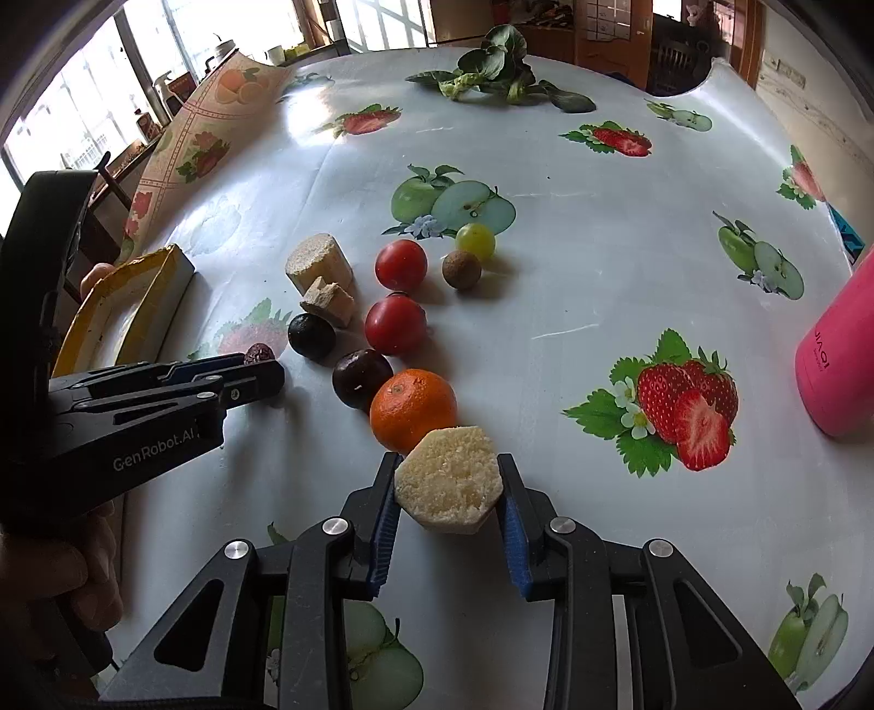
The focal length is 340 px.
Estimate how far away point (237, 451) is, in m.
0.157
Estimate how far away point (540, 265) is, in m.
0.184
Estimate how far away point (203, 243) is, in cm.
26.1
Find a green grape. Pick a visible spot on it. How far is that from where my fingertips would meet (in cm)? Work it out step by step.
Where the fingertips would meet: at (448, 468), depth ≈ 12.9 cm
Green grape: at (474, 237), depth ≈ 17.8 cm
Ahead = object depth − fingertip depth = 17.8 − 12.9 = 4.9 cm
Right of the fingertips ≈ 1.5 cm
Down from the fingertips ≈ -11.4 cm
Total distance = √(ahead² + right² + down²) = √(4.9² + 1.5² + (-11.4)²) = 12.5 cm
